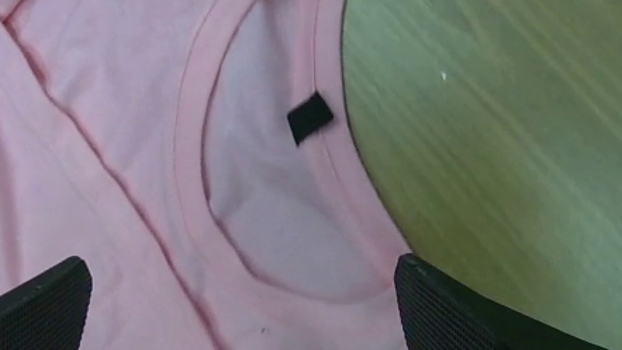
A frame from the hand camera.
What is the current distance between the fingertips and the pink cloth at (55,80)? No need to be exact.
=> 8 inches.
